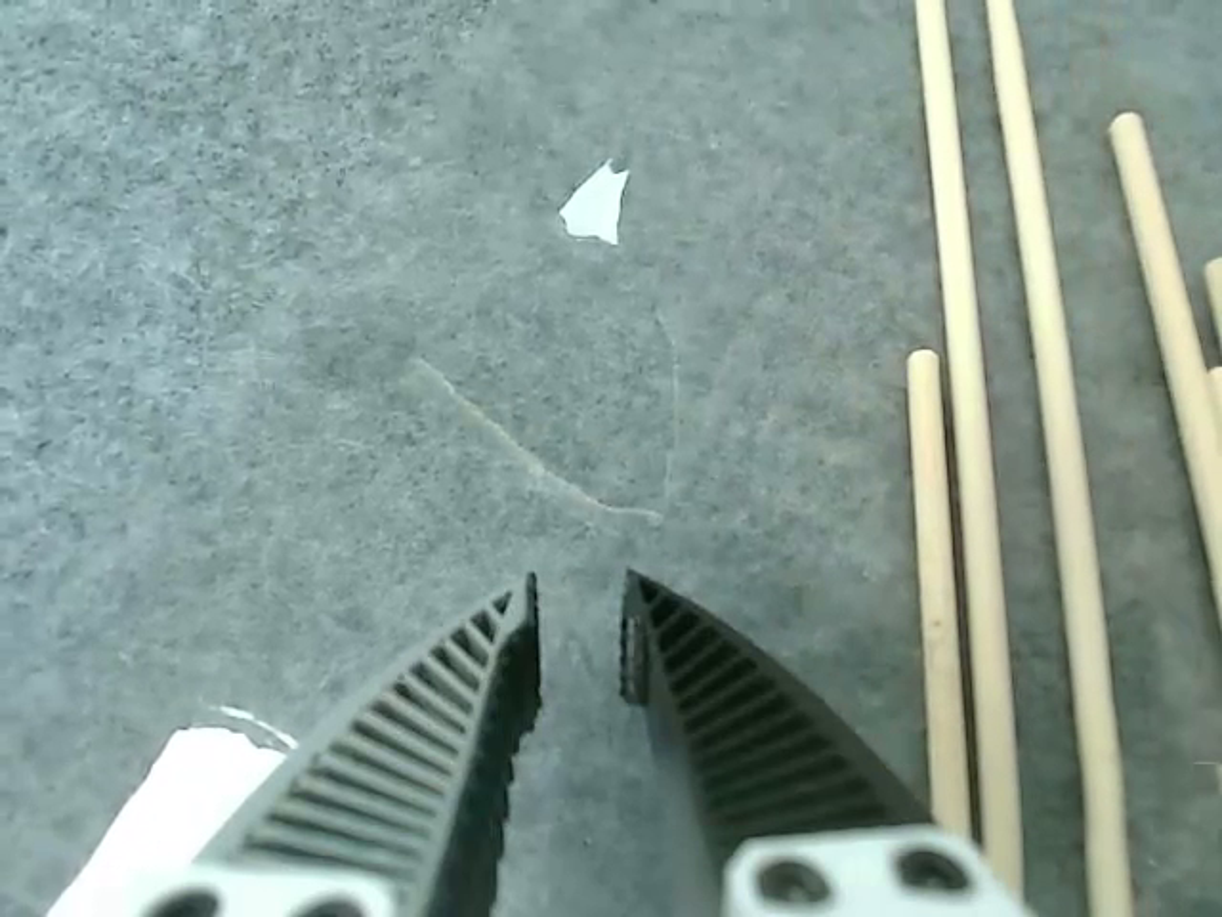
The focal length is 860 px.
How wide do my fingers need to spread to hold the small white scrap at (594, 201) (centimeters)?

1 centimetre.

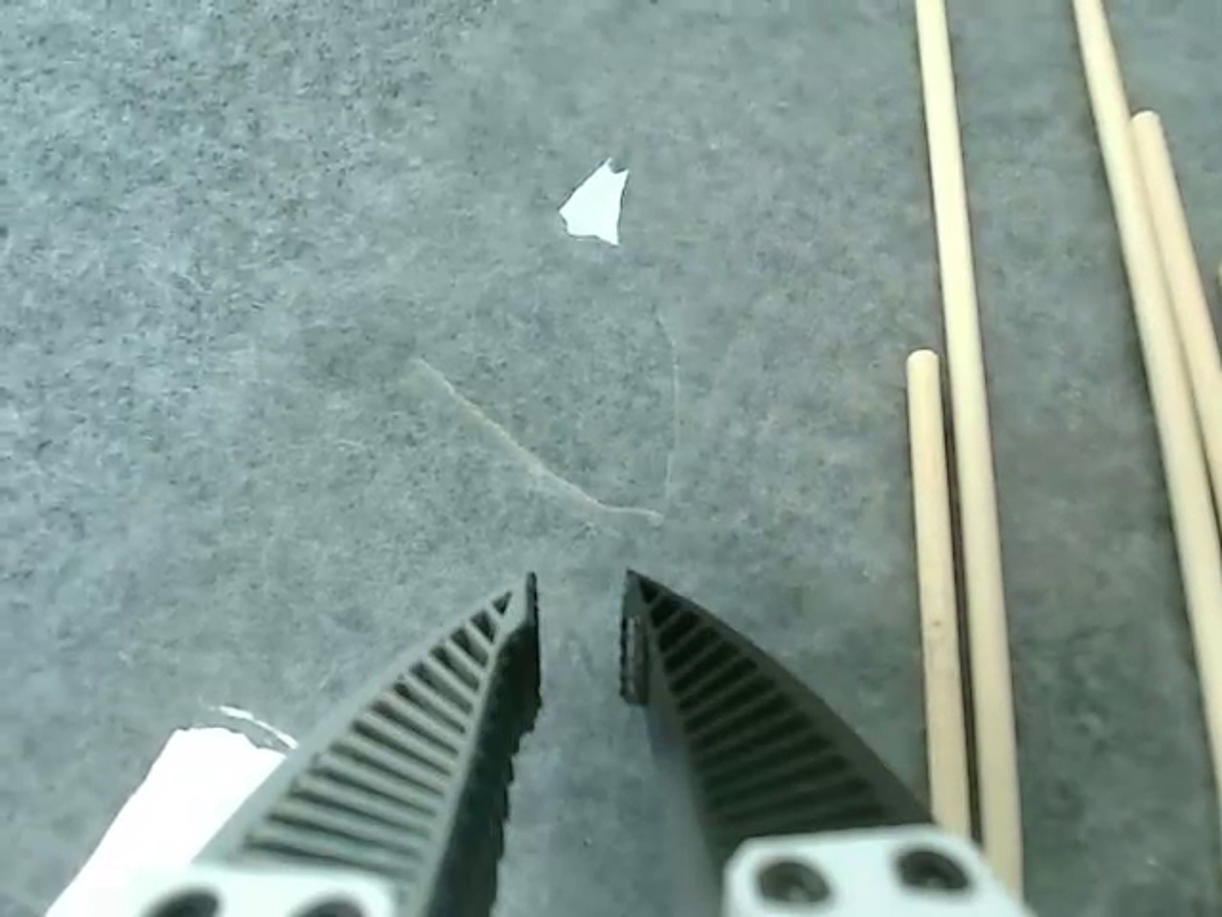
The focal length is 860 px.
How wide do my fingers need to spread to hold the small paper scrap at (594, 199) (centimeters)?

1 centimetre.

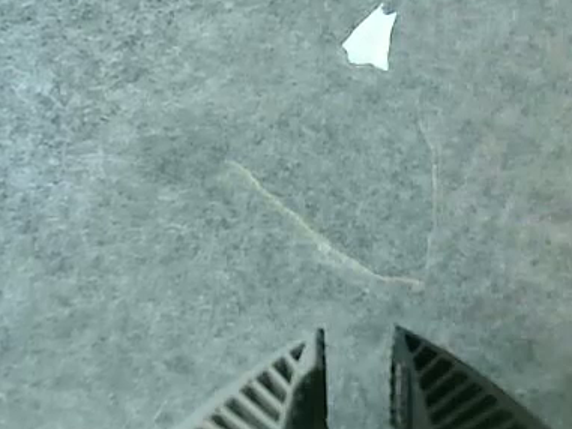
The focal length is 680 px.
How wide do my fingers need to spread to hold the white scrap at (371, 39) (centimeters)?

1 centimetre.

